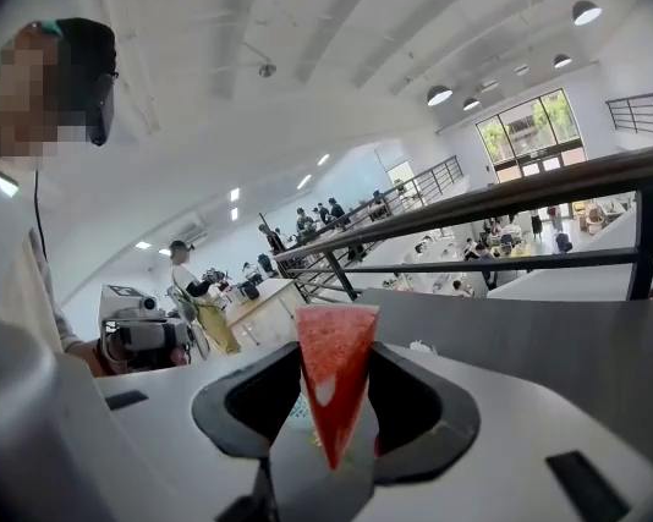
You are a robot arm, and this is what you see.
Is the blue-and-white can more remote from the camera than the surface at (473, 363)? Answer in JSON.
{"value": null}
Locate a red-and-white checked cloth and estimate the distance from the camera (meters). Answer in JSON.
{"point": null, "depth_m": null}
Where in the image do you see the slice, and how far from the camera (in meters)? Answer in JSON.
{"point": [335, 371], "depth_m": 0.08}
